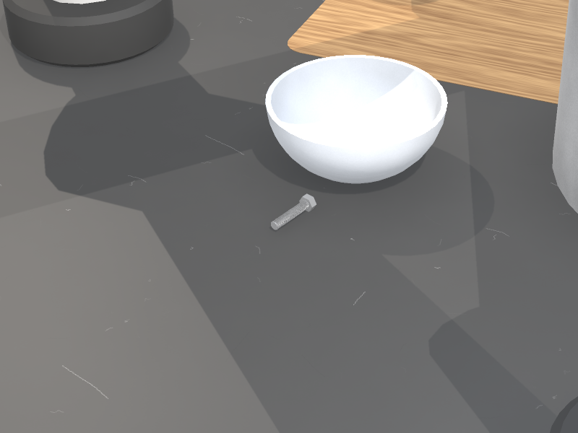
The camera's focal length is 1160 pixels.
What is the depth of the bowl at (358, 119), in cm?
60.7
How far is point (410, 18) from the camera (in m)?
0.784
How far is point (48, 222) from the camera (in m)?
0.606
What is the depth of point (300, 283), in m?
0.563
